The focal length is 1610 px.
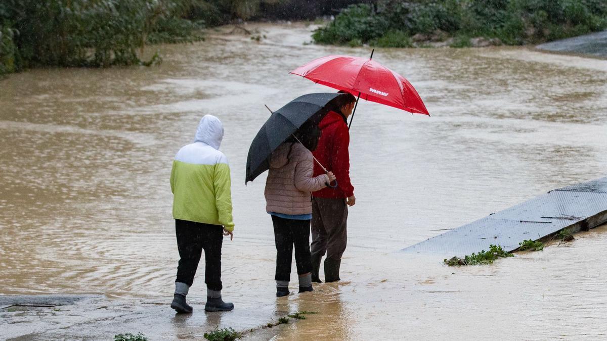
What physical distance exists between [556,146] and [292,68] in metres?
22.0

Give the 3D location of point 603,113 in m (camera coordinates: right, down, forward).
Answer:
(6.11, -1.17, 32.94)

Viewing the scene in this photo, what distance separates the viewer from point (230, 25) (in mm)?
78437

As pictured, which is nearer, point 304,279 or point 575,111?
point 304,279

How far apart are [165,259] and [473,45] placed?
47886 mm

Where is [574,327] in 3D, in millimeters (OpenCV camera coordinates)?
(1515, 876, 9016)

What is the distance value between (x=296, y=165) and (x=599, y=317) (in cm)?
268

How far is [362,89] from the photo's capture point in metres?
11.9

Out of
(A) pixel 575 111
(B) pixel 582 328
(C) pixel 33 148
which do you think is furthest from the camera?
(A) pixel 575 111

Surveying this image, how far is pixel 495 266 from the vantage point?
12836mm

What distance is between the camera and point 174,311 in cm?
1065

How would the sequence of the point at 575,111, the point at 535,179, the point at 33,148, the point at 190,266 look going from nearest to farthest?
the point at 190,266 < the point at 535,179 < the point at 33,148 < the point at 575,111

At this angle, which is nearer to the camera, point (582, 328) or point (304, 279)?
point (582, 328)

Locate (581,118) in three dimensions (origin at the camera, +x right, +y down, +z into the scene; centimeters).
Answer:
(547, -103, 3180)

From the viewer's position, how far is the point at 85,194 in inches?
790

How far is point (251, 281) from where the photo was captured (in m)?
13.5

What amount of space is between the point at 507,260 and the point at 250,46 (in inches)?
1917

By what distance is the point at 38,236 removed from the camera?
1625 cm

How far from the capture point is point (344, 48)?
63031 mm

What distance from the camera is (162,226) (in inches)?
681

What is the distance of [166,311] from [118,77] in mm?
32929

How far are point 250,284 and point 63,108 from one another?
68.4ft

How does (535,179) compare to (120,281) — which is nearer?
(120,281)
